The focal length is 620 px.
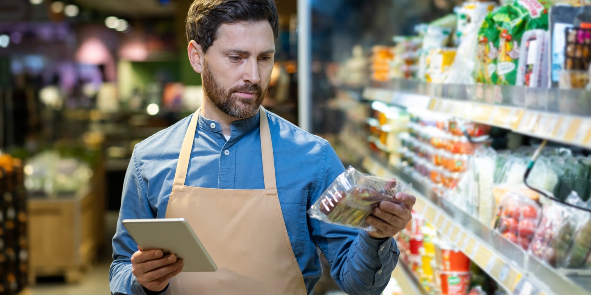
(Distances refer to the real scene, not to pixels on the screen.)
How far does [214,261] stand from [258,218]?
0.49ft

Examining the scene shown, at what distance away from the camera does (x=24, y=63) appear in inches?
388

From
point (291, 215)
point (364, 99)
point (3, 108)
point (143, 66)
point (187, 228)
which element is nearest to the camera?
point (187, 228)

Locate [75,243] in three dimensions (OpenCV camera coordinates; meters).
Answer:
(-1.87, 0.82, 5.24)

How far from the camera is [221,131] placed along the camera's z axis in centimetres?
161

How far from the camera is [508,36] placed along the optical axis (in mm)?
1676

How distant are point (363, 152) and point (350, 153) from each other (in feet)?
1.20

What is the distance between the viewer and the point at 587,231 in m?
1.35

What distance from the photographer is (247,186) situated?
156cm

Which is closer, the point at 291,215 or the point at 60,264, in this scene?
the point at 291,215

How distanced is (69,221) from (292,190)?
4.18 meters

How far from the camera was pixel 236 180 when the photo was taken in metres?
1.56

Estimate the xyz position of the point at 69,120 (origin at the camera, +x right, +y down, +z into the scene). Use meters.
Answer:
(-3.30, -0.39, 8.96)

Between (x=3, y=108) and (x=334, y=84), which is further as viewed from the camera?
(x=3, y=108)

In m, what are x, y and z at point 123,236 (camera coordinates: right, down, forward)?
(-0.44, 0.23, 1.58)

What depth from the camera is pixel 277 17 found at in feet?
5.33

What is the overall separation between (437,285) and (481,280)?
21 cm

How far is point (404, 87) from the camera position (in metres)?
2.56

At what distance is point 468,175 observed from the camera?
6.52 feet

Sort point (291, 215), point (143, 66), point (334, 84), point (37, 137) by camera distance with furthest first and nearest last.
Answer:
point (143, 66) → point (37, 137) → point (334, 84) → point (291, 215)

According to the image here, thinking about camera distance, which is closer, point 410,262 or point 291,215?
point 291,215

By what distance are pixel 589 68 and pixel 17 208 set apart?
12.4 ft

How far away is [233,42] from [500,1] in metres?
1.40
